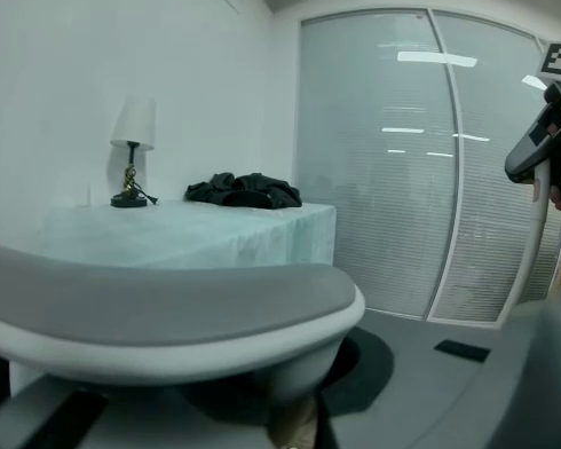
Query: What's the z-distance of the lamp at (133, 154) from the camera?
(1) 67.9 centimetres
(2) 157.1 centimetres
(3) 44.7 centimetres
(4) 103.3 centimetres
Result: (3)
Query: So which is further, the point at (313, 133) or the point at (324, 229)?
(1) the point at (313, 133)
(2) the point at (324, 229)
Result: (1)
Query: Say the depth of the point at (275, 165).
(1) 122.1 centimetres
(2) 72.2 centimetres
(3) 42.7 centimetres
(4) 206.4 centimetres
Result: (1)
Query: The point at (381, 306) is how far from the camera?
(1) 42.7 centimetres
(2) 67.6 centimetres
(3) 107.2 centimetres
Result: (3)
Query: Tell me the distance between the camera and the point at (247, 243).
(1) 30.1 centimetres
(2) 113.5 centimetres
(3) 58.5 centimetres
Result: (1)
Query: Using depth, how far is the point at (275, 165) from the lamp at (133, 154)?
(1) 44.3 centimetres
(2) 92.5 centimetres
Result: (2)
